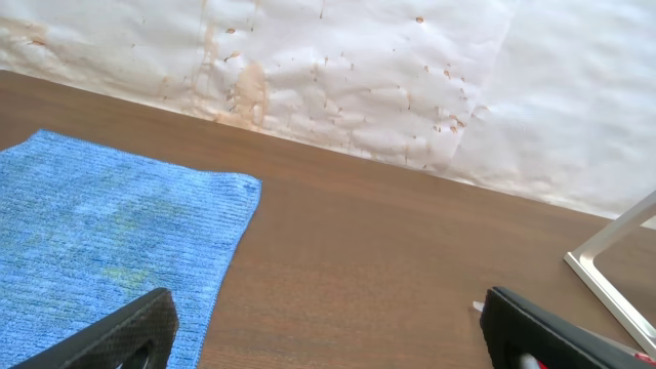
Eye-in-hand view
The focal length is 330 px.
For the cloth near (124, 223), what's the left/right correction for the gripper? 21.4 centimetres to the left
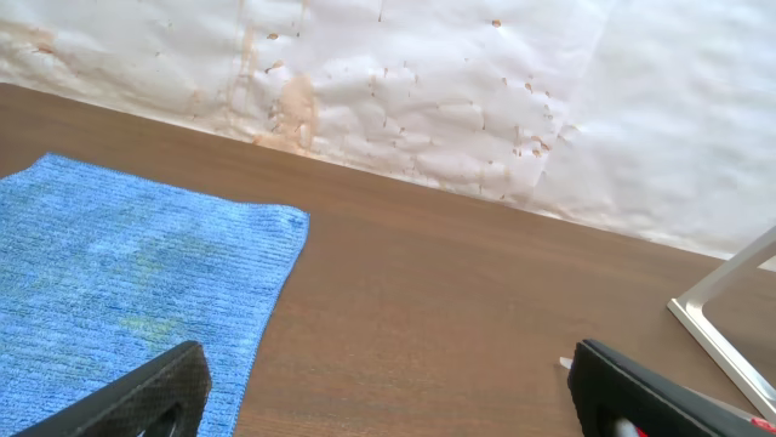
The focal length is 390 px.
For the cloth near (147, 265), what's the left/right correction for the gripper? 21.4 centimetres to the left
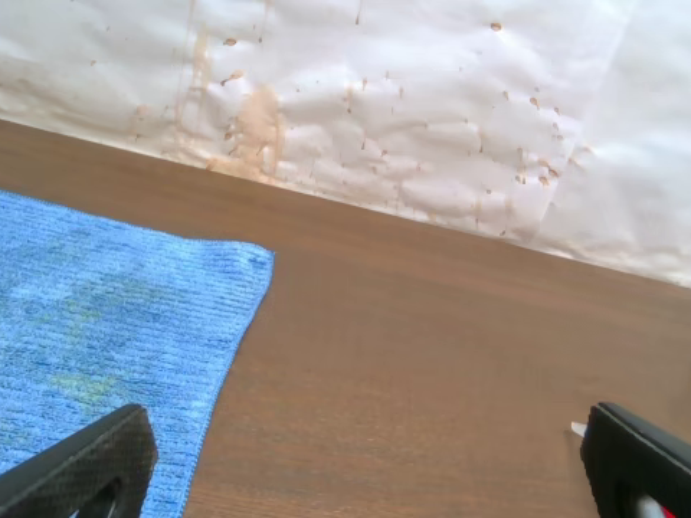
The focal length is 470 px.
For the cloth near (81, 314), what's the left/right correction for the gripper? 21.3 centimetres to the left
